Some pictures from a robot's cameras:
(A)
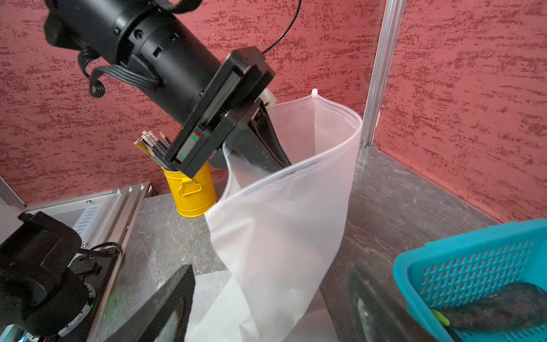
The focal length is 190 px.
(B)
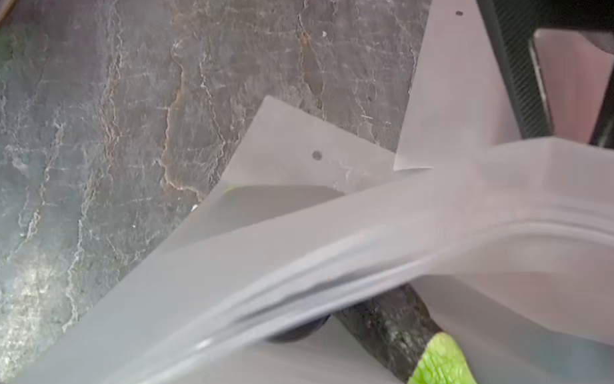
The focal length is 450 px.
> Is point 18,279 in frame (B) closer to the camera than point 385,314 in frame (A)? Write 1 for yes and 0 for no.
0
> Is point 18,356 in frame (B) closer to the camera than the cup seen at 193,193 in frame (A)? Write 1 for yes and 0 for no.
1
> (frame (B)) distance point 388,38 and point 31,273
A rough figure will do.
32 cm
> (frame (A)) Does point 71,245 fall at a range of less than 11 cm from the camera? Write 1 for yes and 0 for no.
0
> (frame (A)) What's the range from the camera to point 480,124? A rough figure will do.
40 cm
